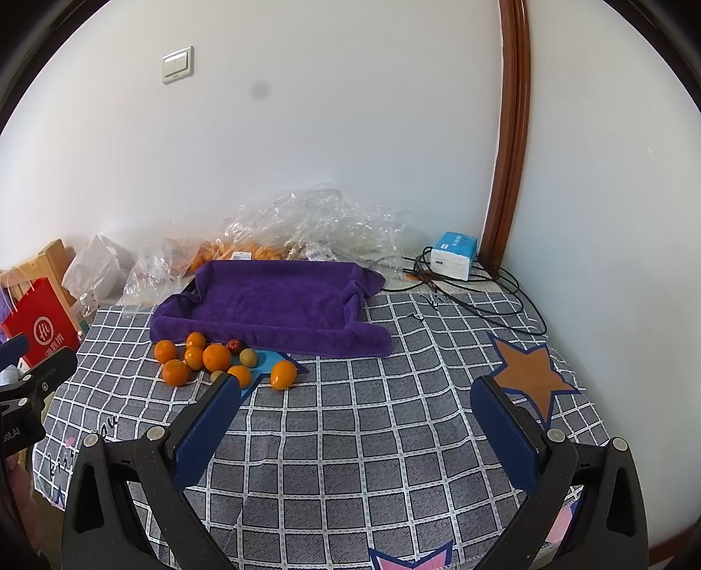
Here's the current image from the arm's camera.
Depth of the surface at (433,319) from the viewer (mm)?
About 440 mm from the camera.
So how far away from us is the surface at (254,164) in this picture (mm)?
The surface at (254,164) sits about 542 mm away.
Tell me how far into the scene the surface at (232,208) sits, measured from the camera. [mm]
596 mm from the camera.
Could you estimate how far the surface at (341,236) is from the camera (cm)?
58.8 cm from the camera.
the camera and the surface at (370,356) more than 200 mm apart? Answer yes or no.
Yes
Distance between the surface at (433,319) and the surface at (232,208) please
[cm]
Around 53.3 cm.
